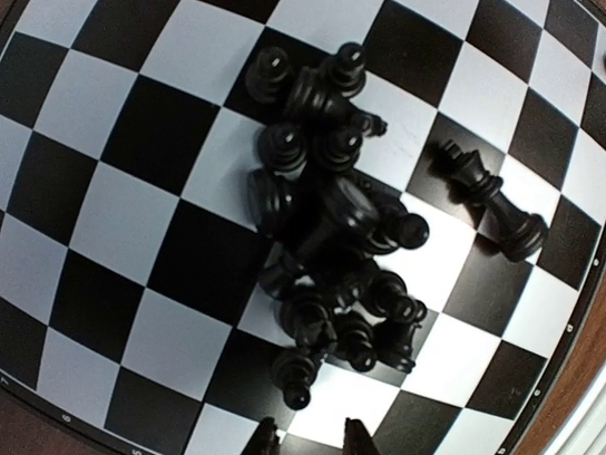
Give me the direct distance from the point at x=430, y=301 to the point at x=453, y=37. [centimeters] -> 9.6 centimeters
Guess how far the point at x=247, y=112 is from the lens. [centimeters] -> 11.4 centimeters
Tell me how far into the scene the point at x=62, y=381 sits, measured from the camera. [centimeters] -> 11.4 centimeters
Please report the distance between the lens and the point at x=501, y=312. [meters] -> 0.127 meters
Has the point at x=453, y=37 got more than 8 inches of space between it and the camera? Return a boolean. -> False
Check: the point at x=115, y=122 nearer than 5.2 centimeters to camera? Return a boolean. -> False
